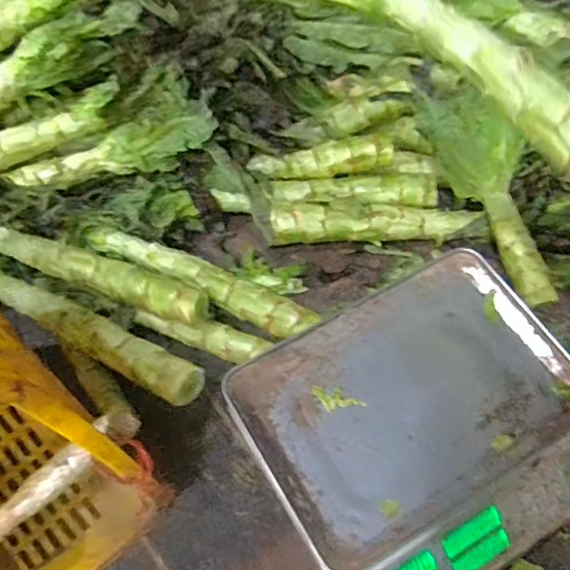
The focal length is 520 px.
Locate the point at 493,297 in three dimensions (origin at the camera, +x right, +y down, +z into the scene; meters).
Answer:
(0.237, 0.018, 0.569)

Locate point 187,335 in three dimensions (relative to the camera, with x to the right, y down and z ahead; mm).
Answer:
(-121, 73, 678)

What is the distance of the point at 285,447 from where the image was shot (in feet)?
1.625

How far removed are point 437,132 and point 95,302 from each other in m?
0.531

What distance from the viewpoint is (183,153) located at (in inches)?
29.93

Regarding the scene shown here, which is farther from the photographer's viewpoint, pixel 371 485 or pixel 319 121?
pixel 319 121

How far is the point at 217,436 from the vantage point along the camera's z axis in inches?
24.69

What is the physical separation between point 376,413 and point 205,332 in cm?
25.8

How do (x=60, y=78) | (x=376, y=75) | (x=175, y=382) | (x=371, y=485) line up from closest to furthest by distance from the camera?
(x=371, y=485) < (x=175, y=382) < (x=60, y=78) < (x=376, y=75)

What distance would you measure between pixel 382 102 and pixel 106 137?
1.263ft

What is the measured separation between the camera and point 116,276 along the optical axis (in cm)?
67.3

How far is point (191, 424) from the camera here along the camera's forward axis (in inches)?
25.14

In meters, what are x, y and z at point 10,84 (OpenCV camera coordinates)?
(-0.326, -0.228, 0.729)

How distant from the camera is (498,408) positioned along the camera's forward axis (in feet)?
1.657

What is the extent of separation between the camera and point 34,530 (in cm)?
55.6

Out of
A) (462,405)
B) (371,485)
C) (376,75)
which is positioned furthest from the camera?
(376,75)

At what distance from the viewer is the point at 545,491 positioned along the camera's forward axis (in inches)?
19.40

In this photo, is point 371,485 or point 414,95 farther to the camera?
point 414,95

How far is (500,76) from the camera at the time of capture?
0.455m

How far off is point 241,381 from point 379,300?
18.0 centimetres

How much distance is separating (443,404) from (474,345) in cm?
8.1

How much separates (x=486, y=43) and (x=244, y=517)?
524 millimetres

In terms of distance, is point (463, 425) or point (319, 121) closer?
point (463, 425)
